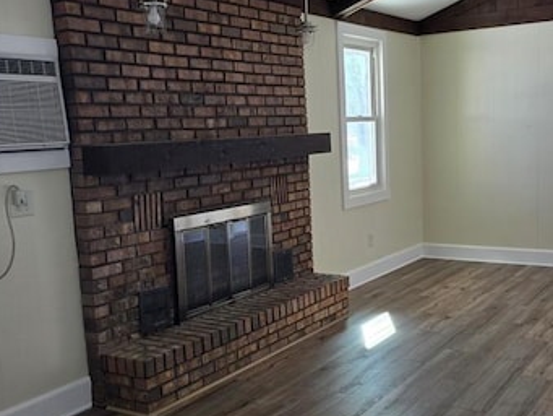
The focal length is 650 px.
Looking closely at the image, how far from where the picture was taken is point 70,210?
129 inches

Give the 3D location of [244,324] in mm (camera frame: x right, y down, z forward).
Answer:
(-179, 657, 3702)

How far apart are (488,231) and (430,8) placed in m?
2.19

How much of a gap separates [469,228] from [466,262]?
342mm

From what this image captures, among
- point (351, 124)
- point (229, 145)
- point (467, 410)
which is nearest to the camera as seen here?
point (467, 410)

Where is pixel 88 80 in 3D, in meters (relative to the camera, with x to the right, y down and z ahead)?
(-0.90, -0.61, 3.26)

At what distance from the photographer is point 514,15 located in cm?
583

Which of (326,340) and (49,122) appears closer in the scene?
(49,122)

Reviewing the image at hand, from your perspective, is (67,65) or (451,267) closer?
(67,65)

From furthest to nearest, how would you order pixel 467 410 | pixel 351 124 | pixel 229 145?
pixel 351 124
pixel 229 145
pixel 467 410

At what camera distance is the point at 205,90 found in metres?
3.94

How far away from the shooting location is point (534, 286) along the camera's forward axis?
519 centimetres

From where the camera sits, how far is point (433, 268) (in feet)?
19.9

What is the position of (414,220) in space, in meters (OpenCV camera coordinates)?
(1.39, 0.12, 6.48)

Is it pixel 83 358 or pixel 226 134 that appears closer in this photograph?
pixel 83 358

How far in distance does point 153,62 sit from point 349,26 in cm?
229

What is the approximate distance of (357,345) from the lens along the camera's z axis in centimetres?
403

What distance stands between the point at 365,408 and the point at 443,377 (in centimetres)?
56

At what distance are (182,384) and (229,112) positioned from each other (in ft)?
5.57

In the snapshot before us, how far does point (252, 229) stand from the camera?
430 cm

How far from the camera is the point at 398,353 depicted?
151 inches

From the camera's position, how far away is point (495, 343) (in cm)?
389

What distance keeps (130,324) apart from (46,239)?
631 millimetres
